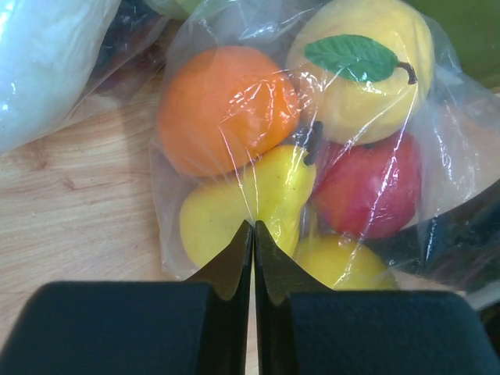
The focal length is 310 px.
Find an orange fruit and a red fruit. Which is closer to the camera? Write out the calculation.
Orange fruit: pixel (230, 103), depth ≈ 14.7 cm
Red fruit: pixel (367, 194), depth ≈ 17.2 cm
Compare the depths: 14.7 < 17.2
Closer to the camera: orange fruit
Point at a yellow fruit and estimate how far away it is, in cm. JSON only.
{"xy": [360, 112], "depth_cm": 16.4}
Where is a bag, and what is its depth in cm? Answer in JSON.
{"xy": [326, 121], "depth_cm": 16.5}
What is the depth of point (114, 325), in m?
0.030
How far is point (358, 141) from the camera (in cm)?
17.1
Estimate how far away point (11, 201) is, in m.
0.176
